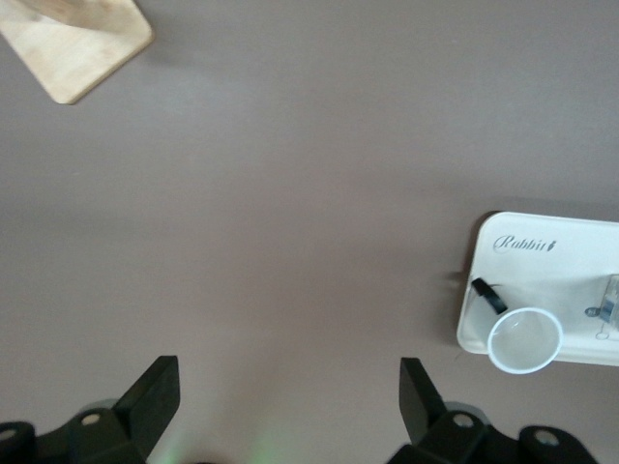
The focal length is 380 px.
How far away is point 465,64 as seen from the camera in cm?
47.4

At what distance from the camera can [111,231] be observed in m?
0.54

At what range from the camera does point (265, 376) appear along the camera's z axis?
60.2 cm

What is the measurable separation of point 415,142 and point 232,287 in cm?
33.3

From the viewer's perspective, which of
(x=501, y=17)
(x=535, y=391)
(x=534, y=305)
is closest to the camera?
(x=501, y=17)

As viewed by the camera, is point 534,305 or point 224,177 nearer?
point 224,177

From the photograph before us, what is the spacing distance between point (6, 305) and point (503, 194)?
2.498 feet

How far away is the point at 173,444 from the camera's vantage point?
64.1 cm

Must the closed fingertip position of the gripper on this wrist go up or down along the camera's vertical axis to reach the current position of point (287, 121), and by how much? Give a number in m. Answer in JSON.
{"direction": "up", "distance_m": 0.215}

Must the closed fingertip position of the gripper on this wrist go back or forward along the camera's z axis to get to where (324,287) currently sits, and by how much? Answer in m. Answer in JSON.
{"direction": "forward", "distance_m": 0.395}

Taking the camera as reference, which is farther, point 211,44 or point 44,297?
point 44,297

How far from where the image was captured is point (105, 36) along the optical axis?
465 mm

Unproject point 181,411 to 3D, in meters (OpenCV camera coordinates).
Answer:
(-0.220, 0.294, 0.623)

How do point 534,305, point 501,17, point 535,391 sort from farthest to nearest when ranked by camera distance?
point 535,391 > point 534,305 > point 501,17

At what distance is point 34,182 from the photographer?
526 millimetres

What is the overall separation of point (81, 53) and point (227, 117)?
7.73 inches

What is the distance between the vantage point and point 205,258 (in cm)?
55.1

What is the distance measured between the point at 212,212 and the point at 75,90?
0.763 ft

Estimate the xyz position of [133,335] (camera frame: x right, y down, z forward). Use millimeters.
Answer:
(-281, 157, 587)

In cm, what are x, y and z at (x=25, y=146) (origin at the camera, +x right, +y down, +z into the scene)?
(-39.6, -12.4, 51.3)

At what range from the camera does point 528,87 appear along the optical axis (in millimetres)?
480

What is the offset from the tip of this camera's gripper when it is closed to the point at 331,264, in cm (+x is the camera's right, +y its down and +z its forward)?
(3.8, -2.1, 38.5)

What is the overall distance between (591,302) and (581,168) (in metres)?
0.20

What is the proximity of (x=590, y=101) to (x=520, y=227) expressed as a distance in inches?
7.17

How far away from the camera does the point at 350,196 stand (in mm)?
523

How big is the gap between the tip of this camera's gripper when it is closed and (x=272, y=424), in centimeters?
53.1
